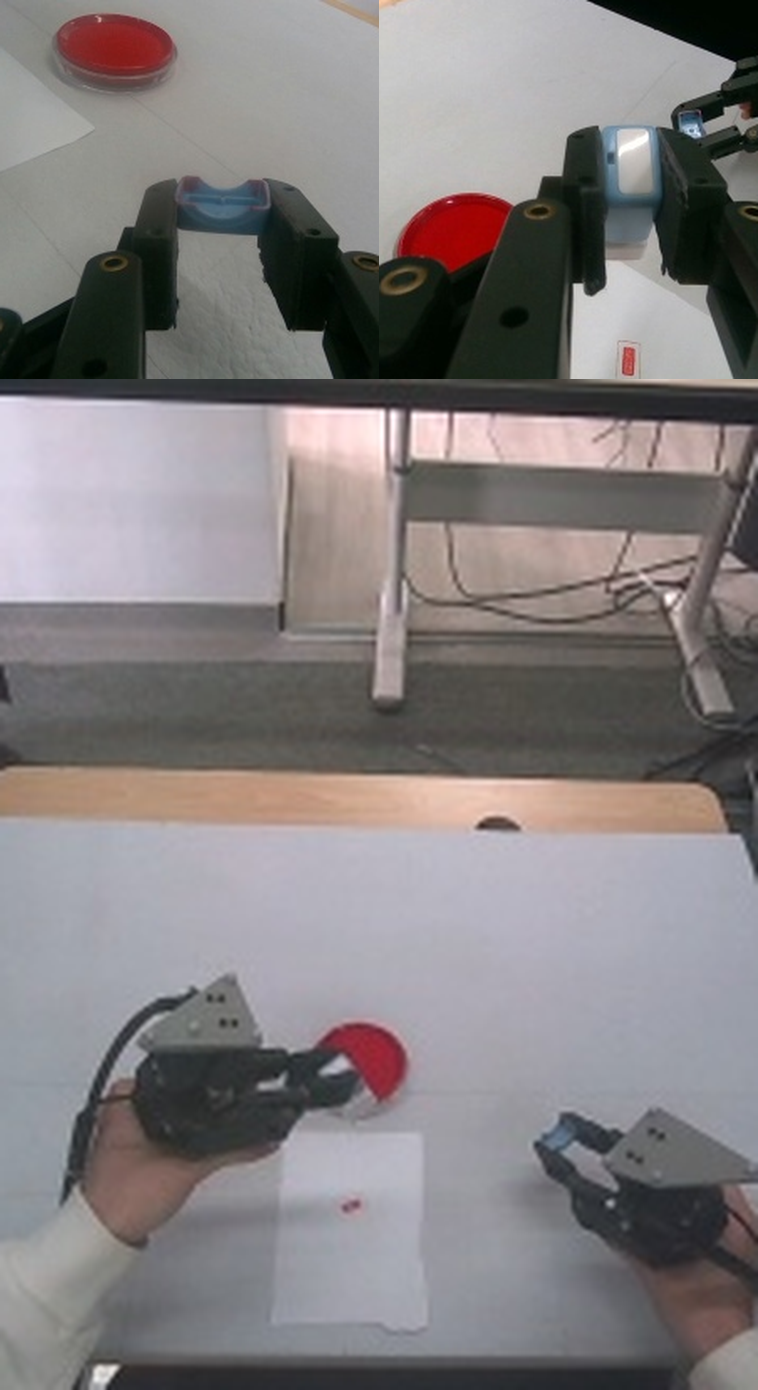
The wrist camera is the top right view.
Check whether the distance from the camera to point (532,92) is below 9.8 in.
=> No
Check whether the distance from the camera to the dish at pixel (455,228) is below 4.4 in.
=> No
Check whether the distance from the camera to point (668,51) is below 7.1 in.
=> No
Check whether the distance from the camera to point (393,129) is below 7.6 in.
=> No
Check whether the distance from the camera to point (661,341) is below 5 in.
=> No
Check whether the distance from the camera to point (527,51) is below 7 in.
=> No
